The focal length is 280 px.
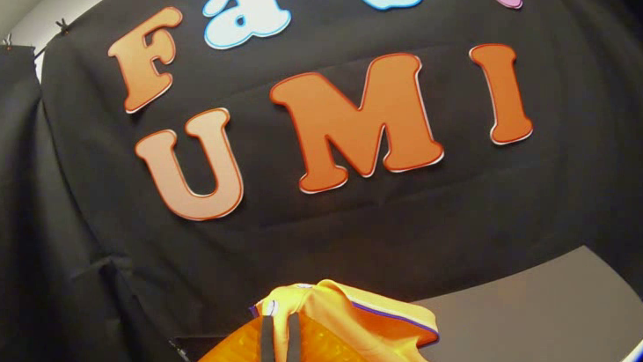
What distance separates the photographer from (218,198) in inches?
27.91

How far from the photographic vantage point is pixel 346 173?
68.1cm

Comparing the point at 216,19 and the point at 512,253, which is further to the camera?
the point at 512,253

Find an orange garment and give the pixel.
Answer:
(365, 339)

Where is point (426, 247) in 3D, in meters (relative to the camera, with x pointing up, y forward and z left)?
(-0.206, 0.729, -0.296)

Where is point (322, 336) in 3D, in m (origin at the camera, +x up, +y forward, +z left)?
(-0.079, 0.108, -0.003)

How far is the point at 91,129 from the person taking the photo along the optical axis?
0.675 meters

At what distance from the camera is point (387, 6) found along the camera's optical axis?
582mm

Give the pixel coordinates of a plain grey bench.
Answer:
(545,330)

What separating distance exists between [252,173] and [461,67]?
0.629 metres

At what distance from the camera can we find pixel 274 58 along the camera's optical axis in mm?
626

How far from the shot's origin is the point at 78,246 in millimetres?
609

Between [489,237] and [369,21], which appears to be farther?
[489,237]

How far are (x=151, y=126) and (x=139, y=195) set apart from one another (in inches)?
9.64

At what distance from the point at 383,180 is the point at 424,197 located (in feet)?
0.407

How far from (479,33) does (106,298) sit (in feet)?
4.599

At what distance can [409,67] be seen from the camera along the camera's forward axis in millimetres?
611

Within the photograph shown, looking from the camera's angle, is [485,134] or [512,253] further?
[512,253]

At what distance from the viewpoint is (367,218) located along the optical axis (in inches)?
28.13
